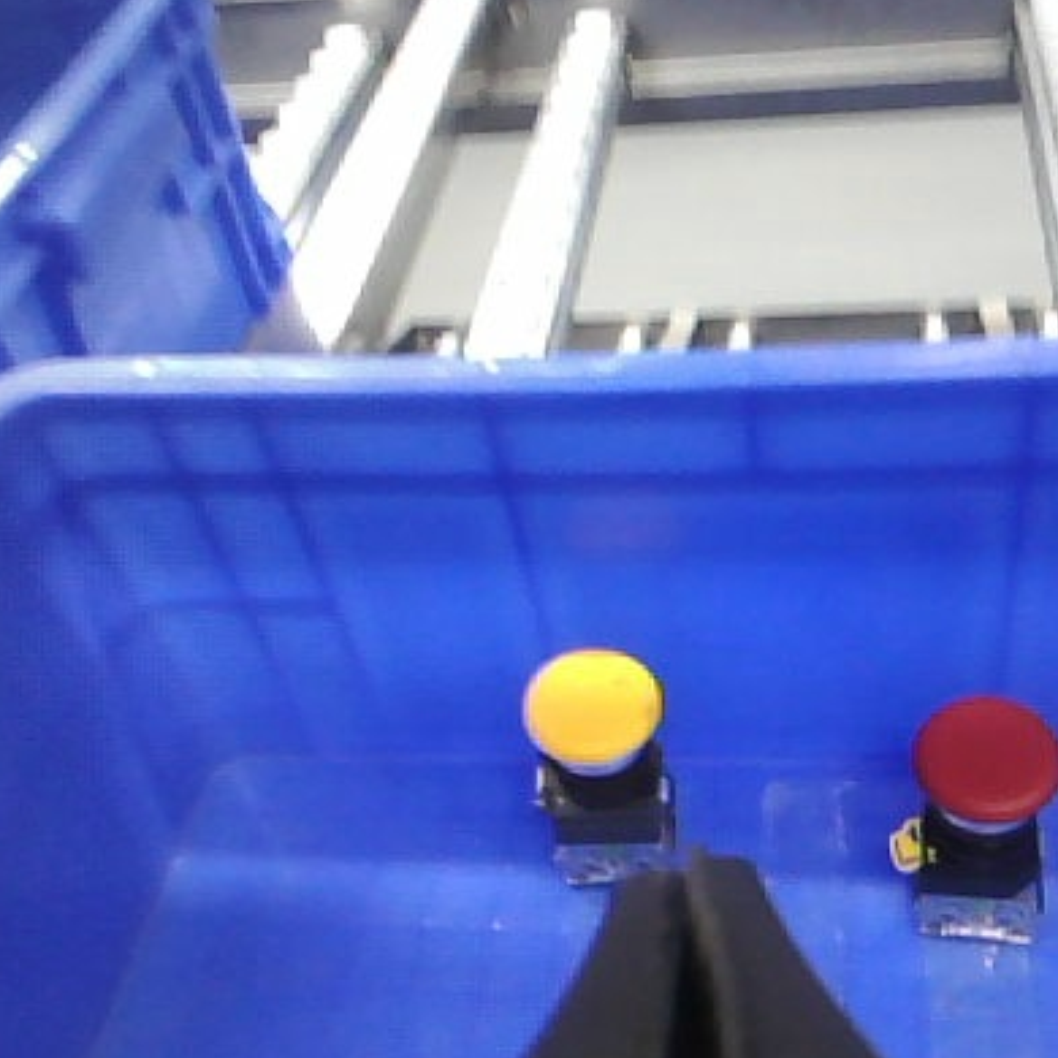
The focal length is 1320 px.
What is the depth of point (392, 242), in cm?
69.9
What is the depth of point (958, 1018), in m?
0.362
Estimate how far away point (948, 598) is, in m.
0.364
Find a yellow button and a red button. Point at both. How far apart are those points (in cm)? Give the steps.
Yellow button: pixel (595, 701), depth ≈ 35.6 cm
Red button: pixel (986, 755), depth ≈ 33.3 cm
Difference across the image ≈ 10.0 cm
Depth difference = 35.6 - 33.3 = 2.3 cm
Total distance = √(difference across the image² + depth difference²) = √(10.0² + 2.3²) = 10.3 cm
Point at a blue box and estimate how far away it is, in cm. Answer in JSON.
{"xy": [28, 191], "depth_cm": 43.8}
